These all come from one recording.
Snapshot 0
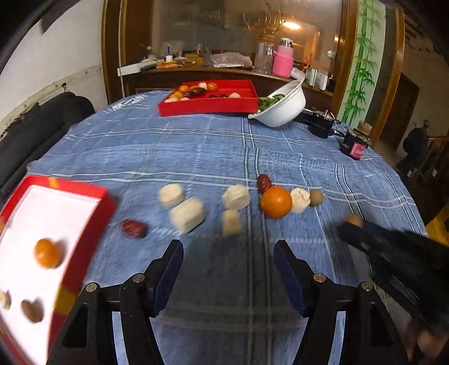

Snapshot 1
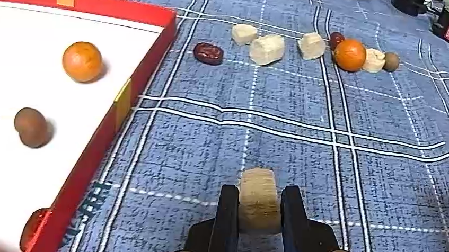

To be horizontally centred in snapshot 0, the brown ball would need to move left.
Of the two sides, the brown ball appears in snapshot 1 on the left.
